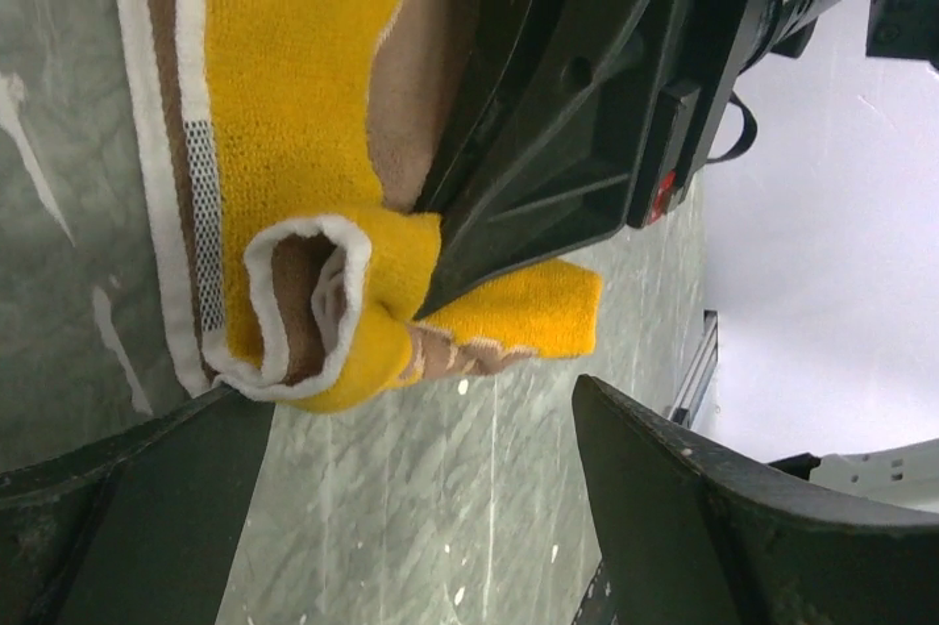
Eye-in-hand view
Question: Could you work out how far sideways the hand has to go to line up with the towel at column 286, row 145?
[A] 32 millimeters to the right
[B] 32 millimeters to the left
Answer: B

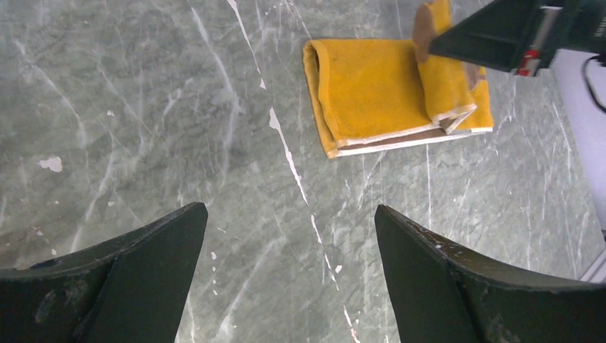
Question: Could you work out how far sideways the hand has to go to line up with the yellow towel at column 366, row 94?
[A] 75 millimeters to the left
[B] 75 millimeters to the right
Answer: B

